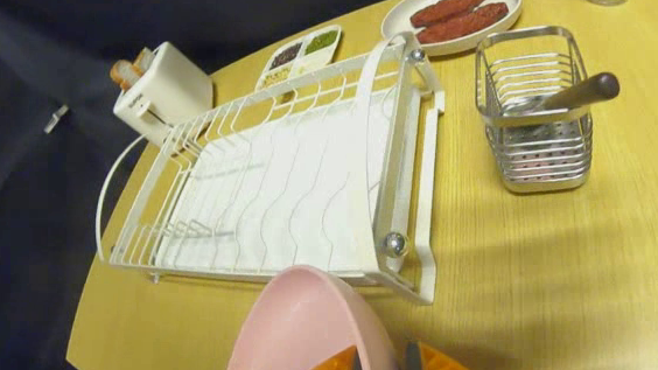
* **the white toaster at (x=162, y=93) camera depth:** 590 millimetres
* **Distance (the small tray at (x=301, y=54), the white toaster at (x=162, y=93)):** 247 millimetres
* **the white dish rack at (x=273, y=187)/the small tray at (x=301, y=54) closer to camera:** the white dish rack
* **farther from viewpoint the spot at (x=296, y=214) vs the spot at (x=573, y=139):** the spot at (x=296, y=214)
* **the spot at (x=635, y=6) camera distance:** 295 millimetres
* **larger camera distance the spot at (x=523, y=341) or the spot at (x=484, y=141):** the spot at (x=484, y=141)
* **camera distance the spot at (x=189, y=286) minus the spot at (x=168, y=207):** -154 millimetres
